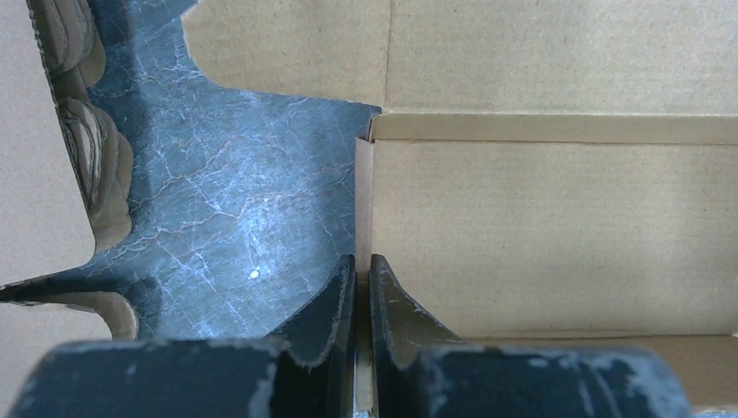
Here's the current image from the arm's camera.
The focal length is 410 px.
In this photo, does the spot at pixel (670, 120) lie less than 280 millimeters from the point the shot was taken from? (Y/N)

Y

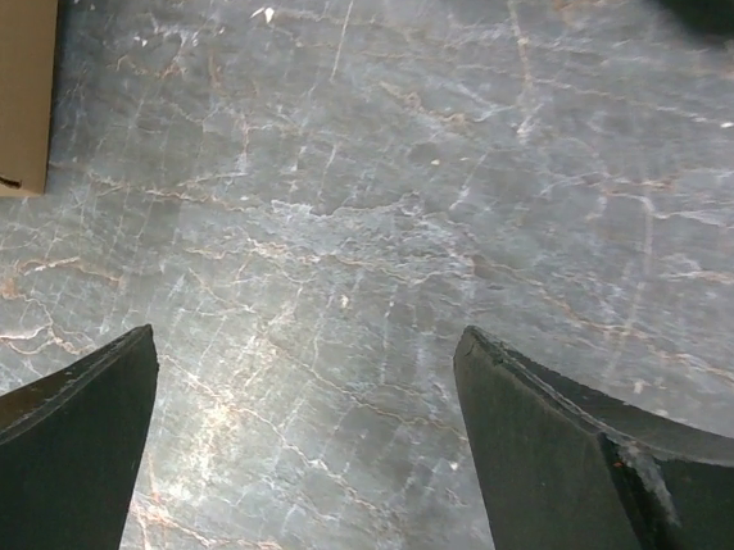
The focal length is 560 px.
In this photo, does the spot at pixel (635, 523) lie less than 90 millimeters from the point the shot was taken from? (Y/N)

Y

